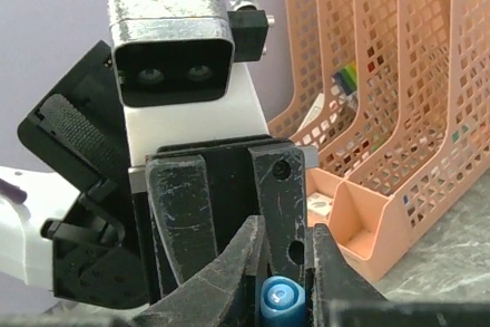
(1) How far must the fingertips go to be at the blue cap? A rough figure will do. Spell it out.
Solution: Four centimetres
